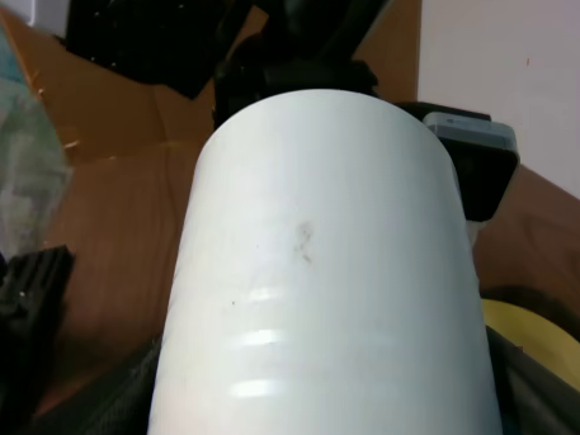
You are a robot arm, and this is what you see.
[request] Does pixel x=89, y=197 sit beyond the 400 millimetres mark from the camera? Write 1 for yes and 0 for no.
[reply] 1
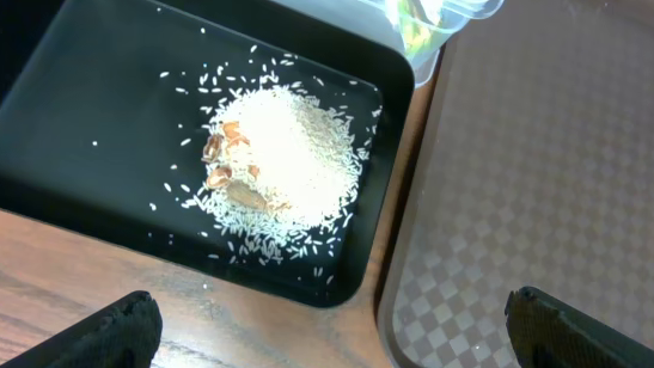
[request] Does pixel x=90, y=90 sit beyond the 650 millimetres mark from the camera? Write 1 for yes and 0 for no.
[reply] 0
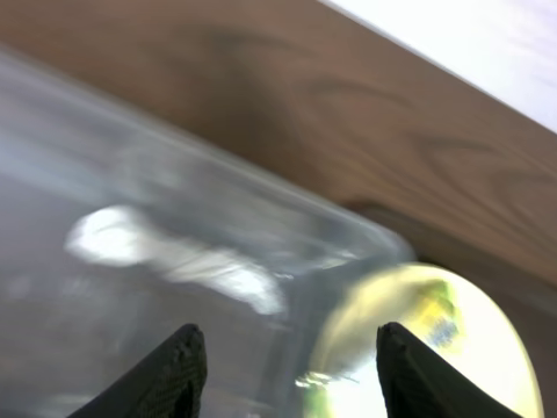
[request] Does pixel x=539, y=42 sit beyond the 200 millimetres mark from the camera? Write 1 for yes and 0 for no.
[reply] 1
